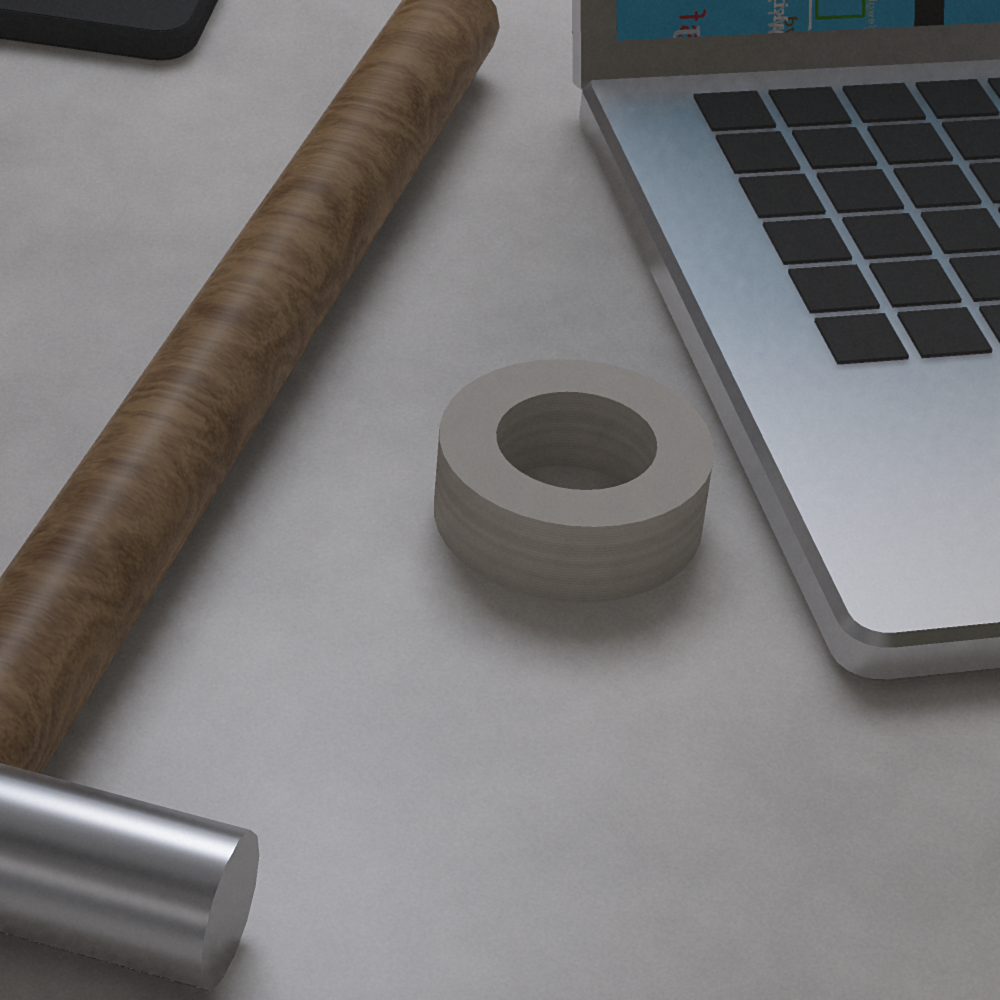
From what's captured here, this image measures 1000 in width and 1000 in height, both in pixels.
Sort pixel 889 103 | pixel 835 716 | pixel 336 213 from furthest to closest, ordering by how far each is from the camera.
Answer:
pixel 889 103
pixel 336 213
pixel 835 716

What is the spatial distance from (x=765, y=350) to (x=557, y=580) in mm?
85

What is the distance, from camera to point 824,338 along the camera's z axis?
23.51 inches

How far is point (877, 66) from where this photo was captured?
2.273 feet

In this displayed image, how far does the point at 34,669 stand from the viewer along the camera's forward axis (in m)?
0.481

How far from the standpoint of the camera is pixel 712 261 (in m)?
0.618

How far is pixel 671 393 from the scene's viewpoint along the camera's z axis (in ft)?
1.857

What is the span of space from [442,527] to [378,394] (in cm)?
4.9

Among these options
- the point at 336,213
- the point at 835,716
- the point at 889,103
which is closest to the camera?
the point at 835,716

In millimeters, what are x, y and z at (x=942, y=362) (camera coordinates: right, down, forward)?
(94, -29, 594)

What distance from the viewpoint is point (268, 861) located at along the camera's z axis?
18.98 inches

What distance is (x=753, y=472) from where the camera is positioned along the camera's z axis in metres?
0.570

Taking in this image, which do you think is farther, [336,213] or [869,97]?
[869,97]

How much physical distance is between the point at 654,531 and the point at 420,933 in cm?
10.3

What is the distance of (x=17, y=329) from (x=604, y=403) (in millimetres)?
131

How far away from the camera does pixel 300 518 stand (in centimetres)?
55.6

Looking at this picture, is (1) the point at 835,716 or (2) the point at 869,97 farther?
(2) the point at 869,97

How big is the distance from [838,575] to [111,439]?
0.464 ft

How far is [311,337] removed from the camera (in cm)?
59.0

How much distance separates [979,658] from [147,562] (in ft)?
0.518

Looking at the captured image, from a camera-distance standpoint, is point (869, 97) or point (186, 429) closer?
point (186, 429)

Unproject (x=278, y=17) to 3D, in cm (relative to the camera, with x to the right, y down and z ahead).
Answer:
(-5.7, -12.3, 71.4)

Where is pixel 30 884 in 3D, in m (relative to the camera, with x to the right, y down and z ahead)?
(-0.075, 0.062, 0.447)
